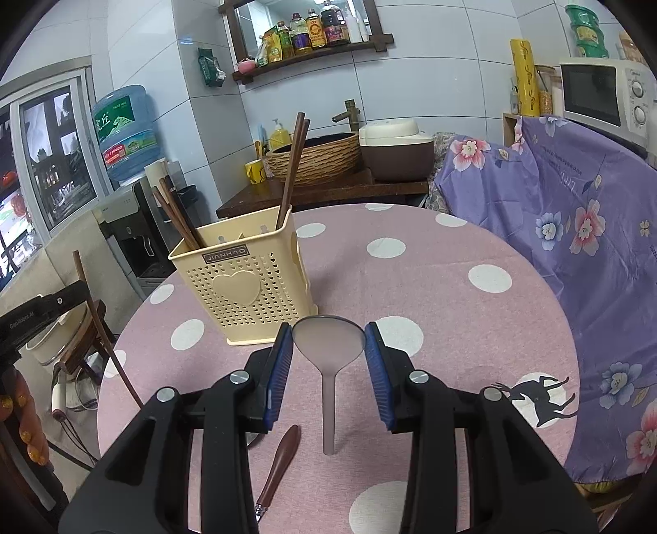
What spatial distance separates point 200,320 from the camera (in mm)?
390

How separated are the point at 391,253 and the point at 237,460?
421mm

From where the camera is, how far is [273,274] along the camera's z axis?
0.26 m

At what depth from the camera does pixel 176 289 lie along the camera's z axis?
1.616ft

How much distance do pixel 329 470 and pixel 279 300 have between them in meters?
0.19

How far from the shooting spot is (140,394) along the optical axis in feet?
0.88

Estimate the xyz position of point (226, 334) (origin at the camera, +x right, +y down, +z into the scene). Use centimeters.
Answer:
(-14.2, 9.6, 32.2)

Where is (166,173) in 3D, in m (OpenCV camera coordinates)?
(-0.586, -0.330, 0.731)

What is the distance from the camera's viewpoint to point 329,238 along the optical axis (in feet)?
1.74

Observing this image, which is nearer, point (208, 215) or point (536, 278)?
point (536, 278)

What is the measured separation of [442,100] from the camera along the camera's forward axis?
0.90m

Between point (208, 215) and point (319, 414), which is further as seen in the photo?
point (208, 215)

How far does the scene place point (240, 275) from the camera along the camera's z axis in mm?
257

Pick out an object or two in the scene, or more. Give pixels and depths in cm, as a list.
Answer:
- translucent grey spoon (329, 341): 12.0 cm
- brown-handled utensil (279, 460): 18.2 cm

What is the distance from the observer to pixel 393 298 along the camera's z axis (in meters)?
0.35

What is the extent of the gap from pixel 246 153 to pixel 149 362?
1100 millimetres

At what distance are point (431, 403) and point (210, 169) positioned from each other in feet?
3.54

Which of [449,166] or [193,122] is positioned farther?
[193,122]
